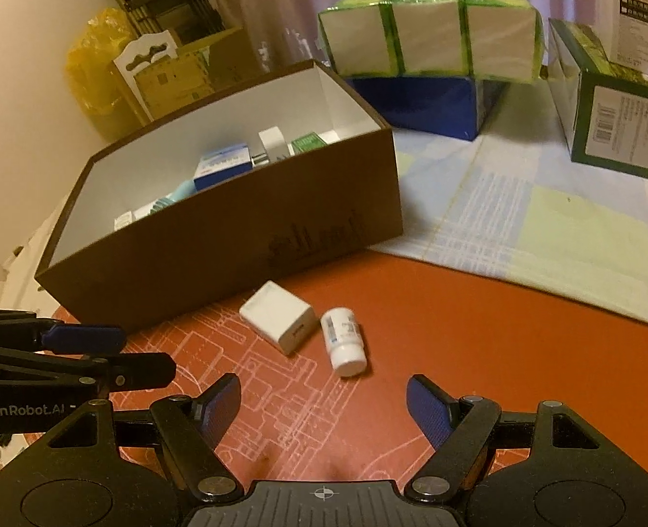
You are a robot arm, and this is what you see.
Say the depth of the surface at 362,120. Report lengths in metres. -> 0.332m
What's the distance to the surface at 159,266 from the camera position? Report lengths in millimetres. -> 296mm
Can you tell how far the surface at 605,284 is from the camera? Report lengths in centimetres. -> 25.0cm
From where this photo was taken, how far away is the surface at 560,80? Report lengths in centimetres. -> 39.9cm
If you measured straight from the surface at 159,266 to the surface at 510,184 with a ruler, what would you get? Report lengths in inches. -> 14.3in
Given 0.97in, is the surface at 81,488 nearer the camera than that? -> nope
